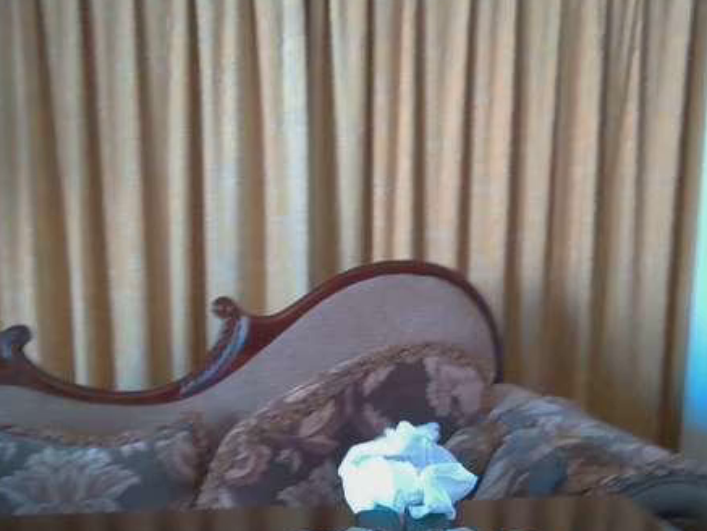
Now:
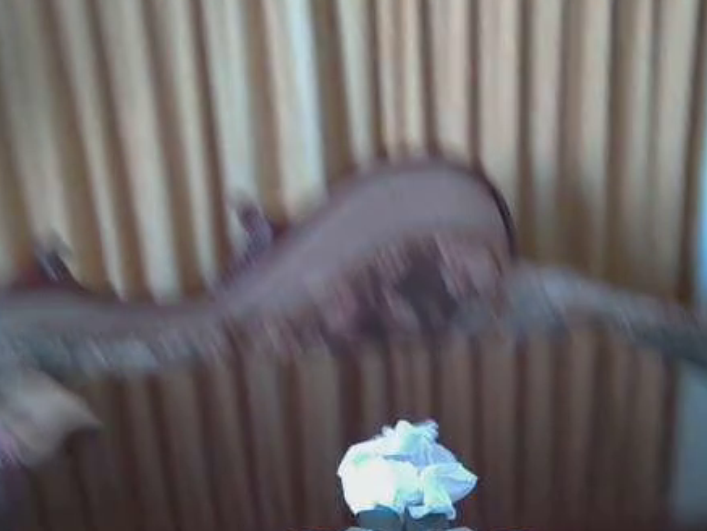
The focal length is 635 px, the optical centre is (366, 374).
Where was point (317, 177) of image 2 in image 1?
[303, 285]
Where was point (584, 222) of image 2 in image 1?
[569, 338]
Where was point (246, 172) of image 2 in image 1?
[230, 276]
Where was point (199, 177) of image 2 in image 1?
[181, 271]
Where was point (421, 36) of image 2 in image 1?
[413, 150]
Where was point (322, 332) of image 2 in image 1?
[297, 444]
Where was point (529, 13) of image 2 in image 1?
[519, 137]
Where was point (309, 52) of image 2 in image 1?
[303, 158]
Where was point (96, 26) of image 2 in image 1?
[91, 119]
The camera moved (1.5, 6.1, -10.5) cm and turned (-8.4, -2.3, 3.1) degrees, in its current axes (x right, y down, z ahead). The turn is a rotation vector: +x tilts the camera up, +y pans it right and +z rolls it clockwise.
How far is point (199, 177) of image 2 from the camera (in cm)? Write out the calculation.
Same point in image 1: (181, 271)
Lens distortion: small
Without the rotation = (181, 271) rotated by (8.4, 2.3, -3.1) degrees = (195, 184)
Shift in y = 184 - 177 = 7 px, too small to triangulate
Depth by eye ≈ 230.1 cm
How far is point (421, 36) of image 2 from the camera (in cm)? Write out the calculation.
Same point in image 1: (413, 150)
Lens distortion: small
Without the rotation = (413, 150) rotated by (8.4, 2.3, -3.1) degrees = (427, 35)
Shift in x = 427 - 421 = 6 px, too small to triangulate
Depth by eye ≈ 228.2 cm
